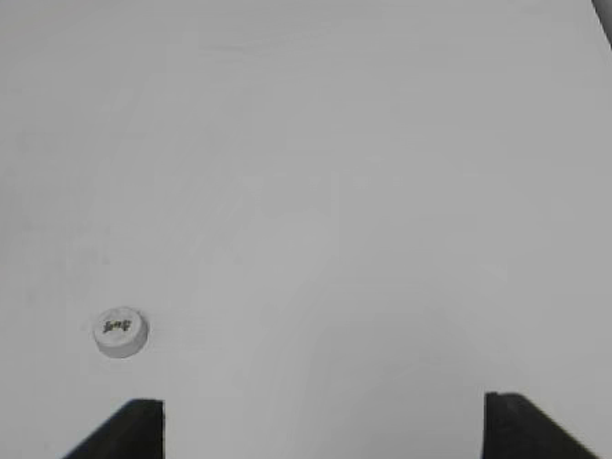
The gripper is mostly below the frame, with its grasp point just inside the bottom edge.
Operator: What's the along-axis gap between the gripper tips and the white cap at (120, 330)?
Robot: About 276 millimeters
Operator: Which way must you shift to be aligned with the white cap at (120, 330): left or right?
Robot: Left
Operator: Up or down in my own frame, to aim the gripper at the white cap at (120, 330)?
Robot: Down
